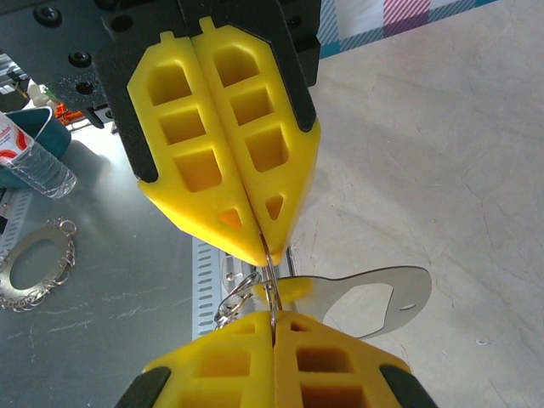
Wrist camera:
the grey metal ledge at <127, 297> range from camera ... 452 mm
depth to the flat silver bottle-opener-shaped plate at <374, 293> ... 367 mm
the spot at <331, 100> z distance from camera ... 552 mm
farther object (the spot at <364, 326> | the spot at <148, 126>) ... the spot at <364, 326>
depth to the spot at <108, 197> ... 573 mm
camera depth of the spot at <127, 39> ... 87 mm
the spot at <273, 73> z distance from camera ... 88 mm
